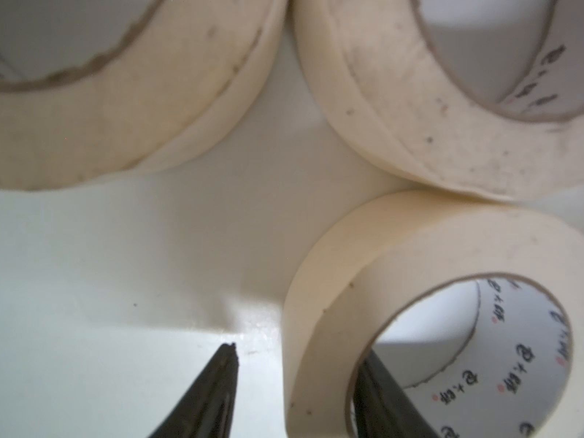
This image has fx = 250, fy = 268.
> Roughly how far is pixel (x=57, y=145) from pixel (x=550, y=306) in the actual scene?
14.4cm.
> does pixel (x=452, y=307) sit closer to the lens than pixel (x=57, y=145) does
No.
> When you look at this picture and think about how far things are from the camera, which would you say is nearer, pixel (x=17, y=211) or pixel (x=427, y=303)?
Pixel (x=17, y=211).
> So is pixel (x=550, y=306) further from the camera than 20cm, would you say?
No.
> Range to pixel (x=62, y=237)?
8.9cm.
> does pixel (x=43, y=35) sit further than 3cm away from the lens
Yes.
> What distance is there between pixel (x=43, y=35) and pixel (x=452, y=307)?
18.1cm.
